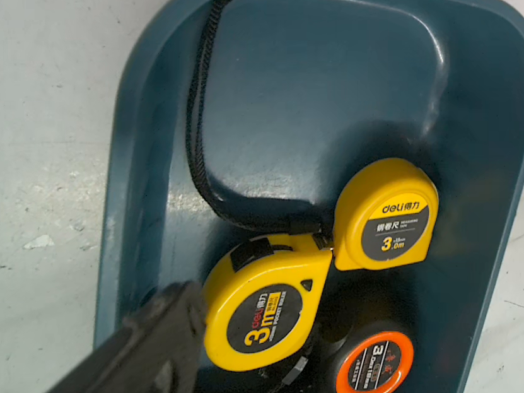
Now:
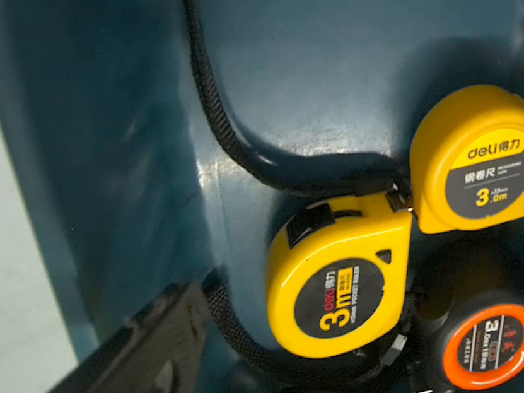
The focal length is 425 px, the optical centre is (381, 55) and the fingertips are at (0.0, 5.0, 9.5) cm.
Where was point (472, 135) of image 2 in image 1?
[388, 195]
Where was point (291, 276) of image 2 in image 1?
[232, 295]
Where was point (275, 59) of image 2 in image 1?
[249, 118]
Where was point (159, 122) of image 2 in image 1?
[153, 156]
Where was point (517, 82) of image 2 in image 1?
[421, 160]
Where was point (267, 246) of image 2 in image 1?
[206, 270]
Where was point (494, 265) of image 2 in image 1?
[385, 301]
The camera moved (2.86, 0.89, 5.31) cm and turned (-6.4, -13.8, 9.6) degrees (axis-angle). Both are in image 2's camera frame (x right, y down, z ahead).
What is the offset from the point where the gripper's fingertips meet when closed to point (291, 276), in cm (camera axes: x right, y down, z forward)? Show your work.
In image 1: (232, 295)
Lens distortion: small
Without the rotation = (232, 295) rotated by (6.4, 13.8, -9.6) degrees = (378, 239)
Parallax in x = 378 - 291 = 87 px
Pixels from centre = 378 - 381 = -3 px
Depth = (focal length · move right - pixels from centre · move ahead) / parallax = (425 · 2.86 - (-3) · 5.31) / 87 = (1215.5 - (-15.93)) / 87 = 1231.43 / 87 = 14.2 cm
Right of the camera ≈ -3.0 cm
Down from the camera ≈ 7.0 cm
From the fingertips = (right, down, depth) - fingertips = (-3.0, 7.0, 14.2) - (0.0, 5.0, 9.5) = (-3.0, 2.0, 4.7) cm
Would closing now pinch that exact spot? no
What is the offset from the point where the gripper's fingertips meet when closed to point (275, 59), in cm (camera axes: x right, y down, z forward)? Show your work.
In image 1: (249, 118)
Lens distortion: small
Without the rotation = (249, 118) rotated by (6.4, 13.8, -9.6) degrees = (364, 80)
Parallax in x = 364 - 275 = 89 px
Pixels from centre = 364 - 381 = -17 px
Depth = (focal length · move right - pixels from centre · move ahead) / parallax = (425 · 2.86 - (-17) · 5.31) / 89 = (1215.5 - (-90.27)) / 89 = 1305.77 / 89 = 14.7 cm
Right of the camera = (x - centre x) · depth / focal length = (275 - 381) · 14.7 / 425 = -3.7 cm
Down from the camera = (y - centre y) · depth / focal length = (59 - 55) · 14.7 / 425 = 0.1 cm
From the fingertips = (right, down, depth) - fingertips = (-3.7, 0.1, 14.7) - (0.0, 5.0, 9.5) = (-3.7, -4.9, 5.2) cm
Would closing now pinch that exact spot? no
